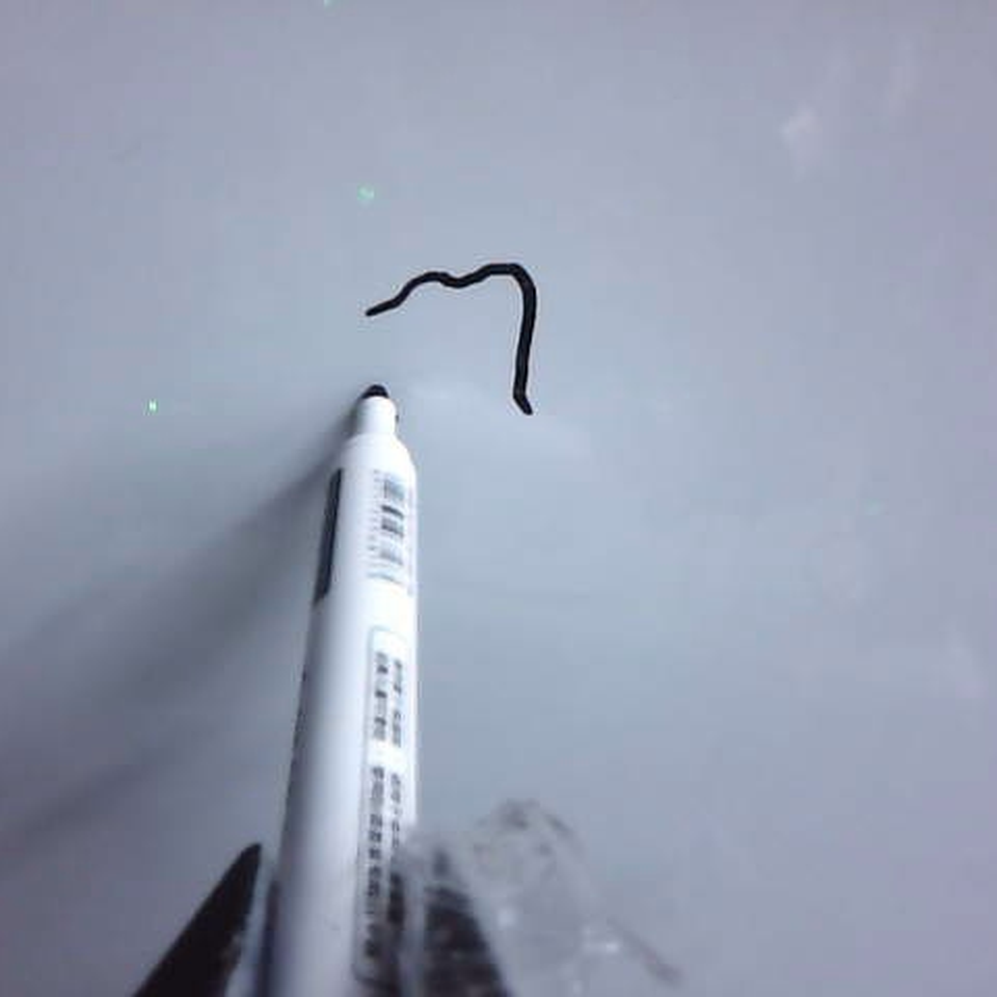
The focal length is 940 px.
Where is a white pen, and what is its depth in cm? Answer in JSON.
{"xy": [337, 898], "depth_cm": 9.0}
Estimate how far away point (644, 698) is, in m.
0.18
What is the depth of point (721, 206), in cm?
15.3
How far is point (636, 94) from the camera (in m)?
0.15
